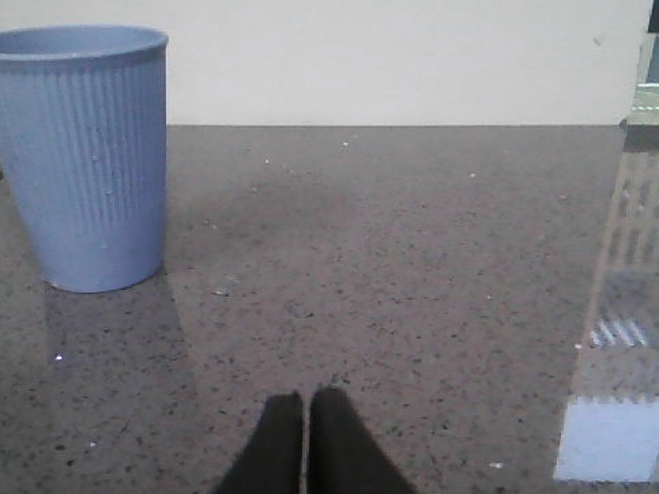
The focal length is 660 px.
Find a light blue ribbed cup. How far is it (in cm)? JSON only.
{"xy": [71, 95], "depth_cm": 25.2}
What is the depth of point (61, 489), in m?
0.20
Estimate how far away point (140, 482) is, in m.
0.20
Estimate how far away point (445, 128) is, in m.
0.54
